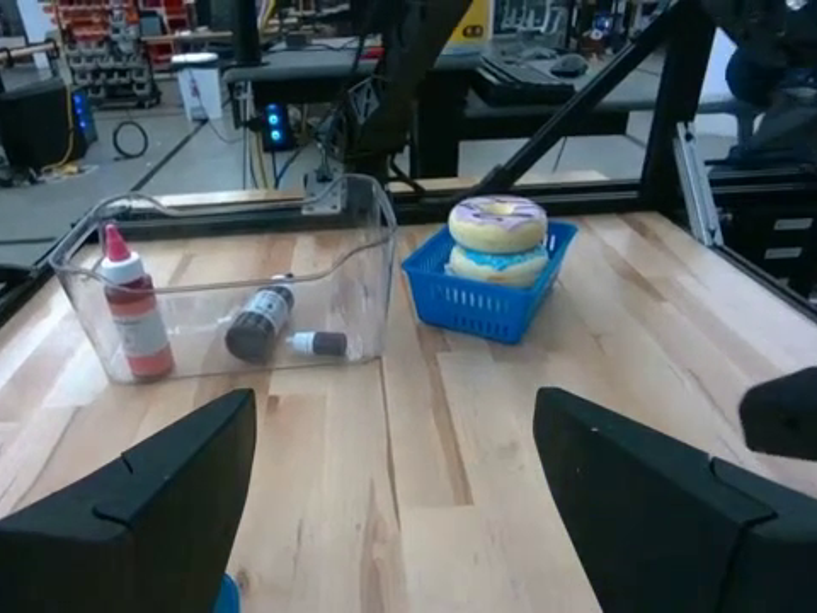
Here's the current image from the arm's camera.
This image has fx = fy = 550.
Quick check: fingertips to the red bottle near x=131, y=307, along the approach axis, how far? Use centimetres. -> 27.9 cm
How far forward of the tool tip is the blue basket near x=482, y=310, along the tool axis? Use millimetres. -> 321 mm
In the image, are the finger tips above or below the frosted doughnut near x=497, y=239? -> below
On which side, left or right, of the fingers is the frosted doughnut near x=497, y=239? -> right
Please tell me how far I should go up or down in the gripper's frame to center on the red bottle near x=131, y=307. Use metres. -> 0.078 m down
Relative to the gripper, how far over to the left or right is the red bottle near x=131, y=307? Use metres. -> 0.169 m to the left
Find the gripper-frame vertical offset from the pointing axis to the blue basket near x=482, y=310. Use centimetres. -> 9.5 cm down
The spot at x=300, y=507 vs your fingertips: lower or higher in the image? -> lower
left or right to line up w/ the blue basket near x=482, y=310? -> right
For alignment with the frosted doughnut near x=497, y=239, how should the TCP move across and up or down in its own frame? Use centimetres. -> 10.8 cm to the right, 4.1 cm down
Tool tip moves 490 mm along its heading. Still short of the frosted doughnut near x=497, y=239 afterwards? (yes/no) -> no
